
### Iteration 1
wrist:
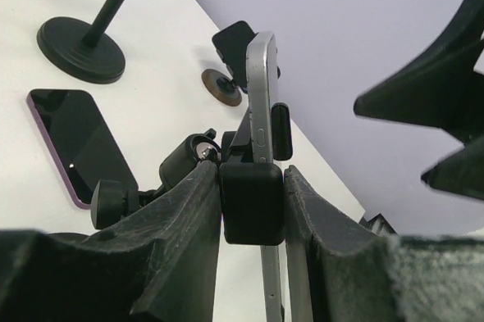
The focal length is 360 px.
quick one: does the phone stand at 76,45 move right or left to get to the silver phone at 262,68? right
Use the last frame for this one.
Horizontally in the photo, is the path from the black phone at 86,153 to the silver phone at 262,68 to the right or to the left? right
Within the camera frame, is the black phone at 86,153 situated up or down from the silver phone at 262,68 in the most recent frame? down

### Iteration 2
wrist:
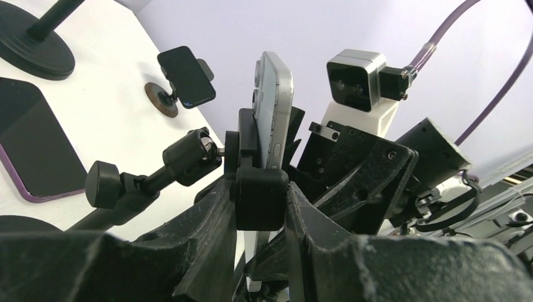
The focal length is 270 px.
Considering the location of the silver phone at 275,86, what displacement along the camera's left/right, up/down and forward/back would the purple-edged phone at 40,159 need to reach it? right by 24.1 cm, up by 3.4 cm, back by 16.3 cm
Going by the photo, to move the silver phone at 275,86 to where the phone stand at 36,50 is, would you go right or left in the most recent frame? left
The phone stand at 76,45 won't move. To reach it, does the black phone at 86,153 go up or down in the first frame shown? up
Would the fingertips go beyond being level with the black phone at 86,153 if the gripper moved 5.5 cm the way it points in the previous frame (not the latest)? no
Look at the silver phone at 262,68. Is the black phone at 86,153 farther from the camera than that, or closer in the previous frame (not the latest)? farther
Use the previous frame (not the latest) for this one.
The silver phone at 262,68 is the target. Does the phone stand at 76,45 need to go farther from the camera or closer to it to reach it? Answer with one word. closer
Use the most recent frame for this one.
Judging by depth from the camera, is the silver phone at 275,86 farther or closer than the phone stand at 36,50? closer
